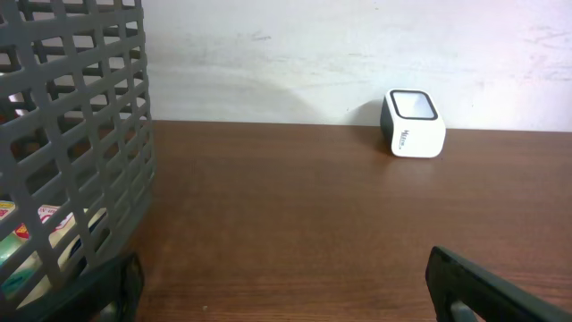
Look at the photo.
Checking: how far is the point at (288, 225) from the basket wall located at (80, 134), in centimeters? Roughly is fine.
Somewhere around 24 cm.
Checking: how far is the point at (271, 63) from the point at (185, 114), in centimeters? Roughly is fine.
Somewhere around 22 cm.
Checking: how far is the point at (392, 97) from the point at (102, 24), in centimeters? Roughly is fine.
Somewhere around 47 cm.
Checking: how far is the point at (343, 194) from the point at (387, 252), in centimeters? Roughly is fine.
Somewhere around 11 cm.
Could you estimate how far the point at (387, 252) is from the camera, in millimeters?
The camera is 329 mm from the point at (387, 252).
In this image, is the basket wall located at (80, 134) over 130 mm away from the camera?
yes
